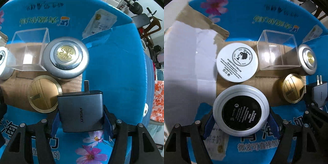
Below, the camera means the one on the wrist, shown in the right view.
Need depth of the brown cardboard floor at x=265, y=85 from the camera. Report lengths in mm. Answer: 162 mm.
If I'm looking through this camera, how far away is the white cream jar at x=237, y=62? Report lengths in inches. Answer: 5 in.
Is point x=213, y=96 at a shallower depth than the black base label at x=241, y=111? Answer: No.
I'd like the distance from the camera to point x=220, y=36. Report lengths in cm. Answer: 14 cm.
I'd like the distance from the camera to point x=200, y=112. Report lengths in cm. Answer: 12 cm.
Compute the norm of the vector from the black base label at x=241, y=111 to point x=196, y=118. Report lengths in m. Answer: 0.09 m.
